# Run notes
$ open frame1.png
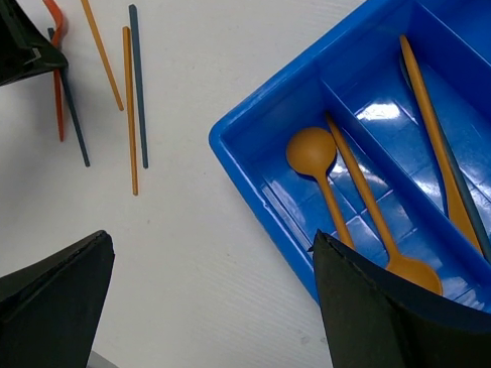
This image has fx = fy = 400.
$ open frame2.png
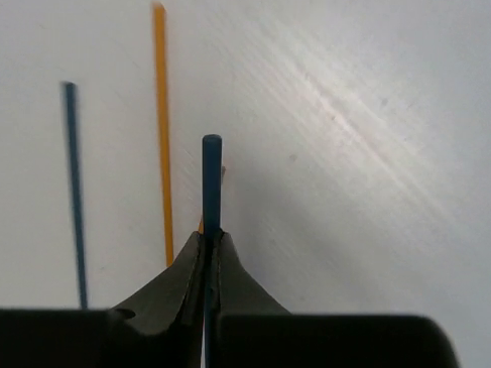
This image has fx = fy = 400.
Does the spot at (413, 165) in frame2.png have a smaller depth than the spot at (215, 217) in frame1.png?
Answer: Yes.
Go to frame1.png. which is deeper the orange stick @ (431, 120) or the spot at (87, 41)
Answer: The spot at (87, 41).
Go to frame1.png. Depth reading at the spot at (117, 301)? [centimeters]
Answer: 36.9 cm.
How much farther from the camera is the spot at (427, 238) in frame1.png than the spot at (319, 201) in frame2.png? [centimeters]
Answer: 4.7 cm.
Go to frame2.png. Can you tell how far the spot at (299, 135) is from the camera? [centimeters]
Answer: 24.7 cm.
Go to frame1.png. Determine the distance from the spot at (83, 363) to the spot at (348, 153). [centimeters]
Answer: 25.6 cm.
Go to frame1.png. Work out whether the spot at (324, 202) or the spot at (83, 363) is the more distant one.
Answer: The spot at (324, 202).
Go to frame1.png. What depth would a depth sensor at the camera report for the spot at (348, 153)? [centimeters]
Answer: 32.0 cm.
